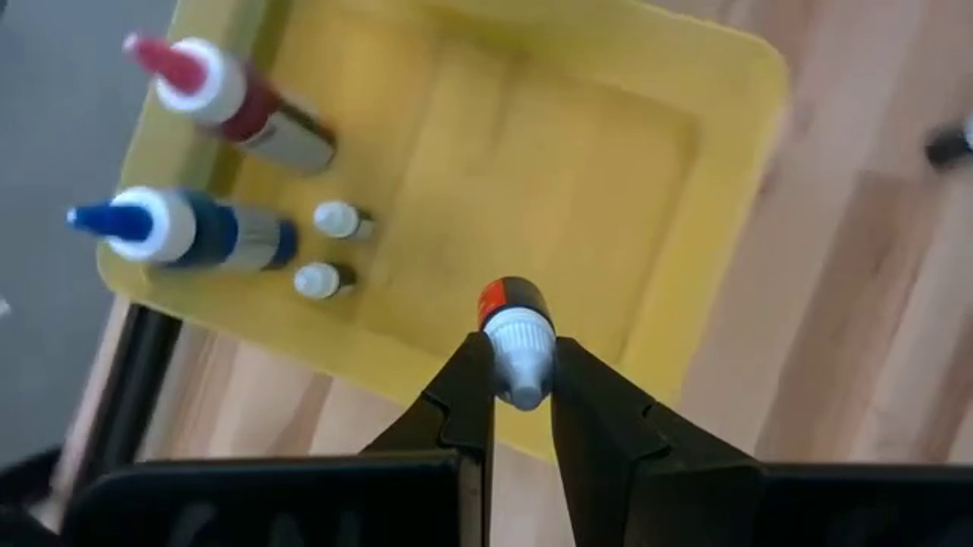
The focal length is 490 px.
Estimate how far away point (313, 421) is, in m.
0.273
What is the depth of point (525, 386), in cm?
9.4
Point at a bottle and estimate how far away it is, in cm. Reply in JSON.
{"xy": [210, 90], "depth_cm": 17.6}
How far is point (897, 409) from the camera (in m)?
0.244
